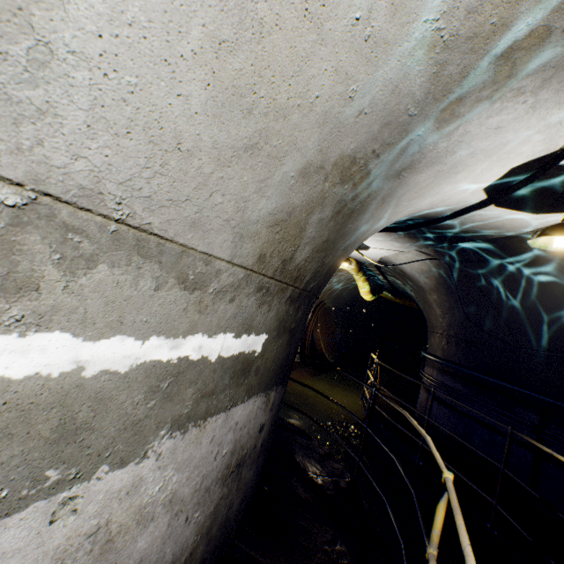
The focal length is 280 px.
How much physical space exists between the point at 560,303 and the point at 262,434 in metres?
4.77

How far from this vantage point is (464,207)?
3.65 metres

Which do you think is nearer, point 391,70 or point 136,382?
point 136,382

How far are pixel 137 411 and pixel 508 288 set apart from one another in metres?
5.86

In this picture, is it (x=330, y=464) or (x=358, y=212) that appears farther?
(x=330, y=464)

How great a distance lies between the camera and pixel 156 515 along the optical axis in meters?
1.45

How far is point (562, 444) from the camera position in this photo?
13.5 ft

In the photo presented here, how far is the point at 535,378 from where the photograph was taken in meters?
4.70

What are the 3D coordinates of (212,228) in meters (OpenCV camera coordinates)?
(-0.30, -0.23, 1.20)

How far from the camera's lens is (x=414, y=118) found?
1591mm

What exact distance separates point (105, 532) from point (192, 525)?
778 mm

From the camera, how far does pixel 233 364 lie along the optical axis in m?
1.76

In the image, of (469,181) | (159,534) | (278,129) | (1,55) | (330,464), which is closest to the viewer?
(1,55)

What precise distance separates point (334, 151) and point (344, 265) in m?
5.53

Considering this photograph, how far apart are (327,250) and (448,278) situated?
482 centimetres

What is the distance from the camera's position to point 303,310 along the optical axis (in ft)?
8.49

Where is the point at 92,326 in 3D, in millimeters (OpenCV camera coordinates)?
(-632, 149, 943)

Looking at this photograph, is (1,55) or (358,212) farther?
(358,212)

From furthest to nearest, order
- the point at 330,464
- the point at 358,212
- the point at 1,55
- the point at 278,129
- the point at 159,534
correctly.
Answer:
the point at 330,464 → the point at 358,212 → the point at 159,534 → the point at 278,129 → the point at 1,55

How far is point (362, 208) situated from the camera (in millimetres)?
2189

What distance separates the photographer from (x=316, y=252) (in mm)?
2166

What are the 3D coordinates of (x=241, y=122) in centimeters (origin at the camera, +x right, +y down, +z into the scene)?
(-15, -58, 102)

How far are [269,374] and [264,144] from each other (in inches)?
69.2
